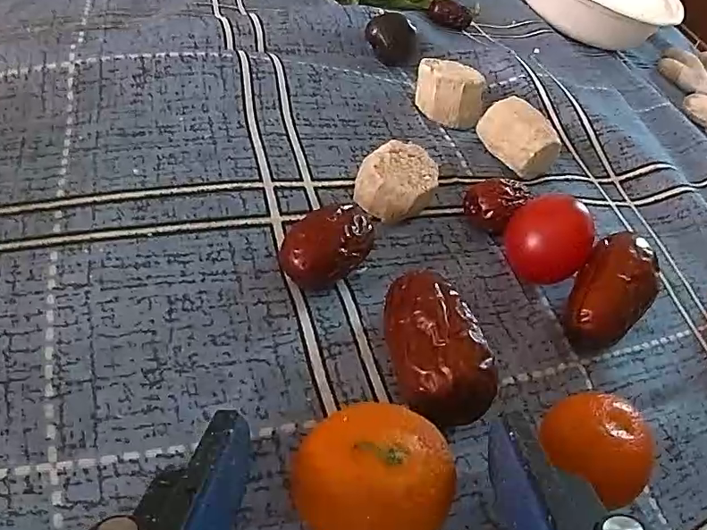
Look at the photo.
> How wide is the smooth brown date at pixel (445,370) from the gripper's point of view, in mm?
Just about 23 millimeters.
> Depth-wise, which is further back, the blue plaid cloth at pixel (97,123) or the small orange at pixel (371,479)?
The blue plaid cloth.
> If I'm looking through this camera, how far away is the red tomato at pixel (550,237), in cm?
Approximately 17.1 centimeters.
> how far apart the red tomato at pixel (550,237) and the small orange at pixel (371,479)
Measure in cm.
Approximately 10.5 centimeters.
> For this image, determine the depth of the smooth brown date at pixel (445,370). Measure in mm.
Estimated at 128 millimeters.
